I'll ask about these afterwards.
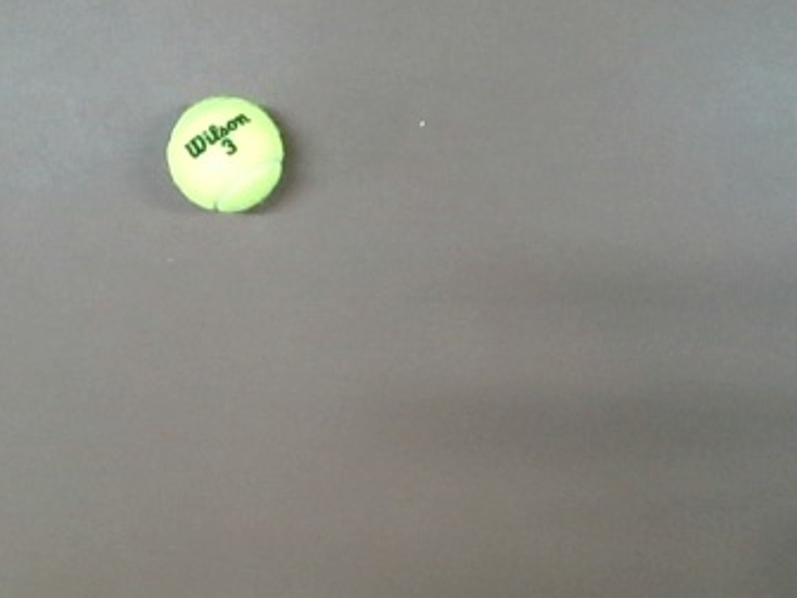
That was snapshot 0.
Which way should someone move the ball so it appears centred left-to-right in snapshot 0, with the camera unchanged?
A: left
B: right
B
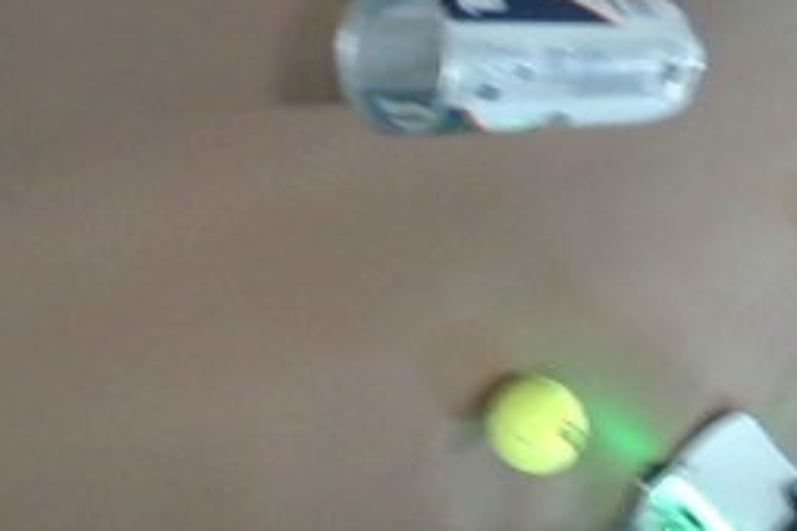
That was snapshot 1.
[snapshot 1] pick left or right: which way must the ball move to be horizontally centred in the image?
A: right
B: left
B
